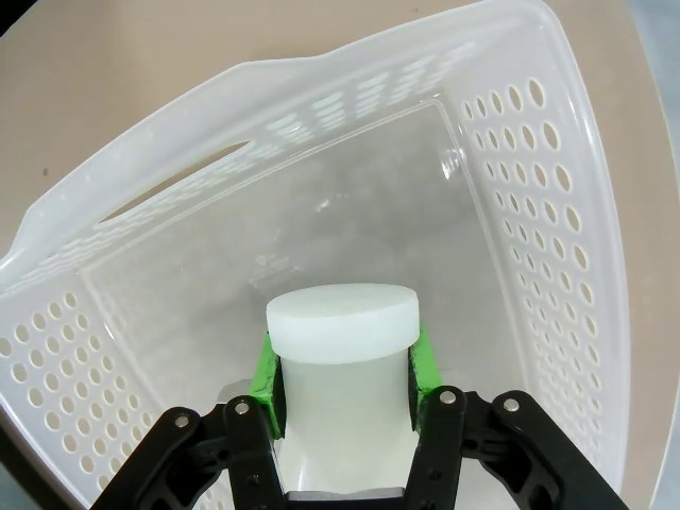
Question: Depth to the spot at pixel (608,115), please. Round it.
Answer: It's roughly 14 cm from the lens.

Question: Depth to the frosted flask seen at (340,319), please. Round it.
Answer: It's roughly 12 cm from the lens.

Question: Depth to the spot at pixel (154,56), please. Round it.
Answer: It's roughly 14 cm from the lens.

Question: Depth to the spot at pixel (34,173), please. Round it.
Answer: It's roughly 15 cm from the lens.

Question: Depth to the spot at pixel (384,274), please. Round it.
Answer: It's roughly 16 cm from the lens.

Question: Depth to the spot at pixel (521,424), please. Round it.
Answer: It's roughly 8 cm from the lens.

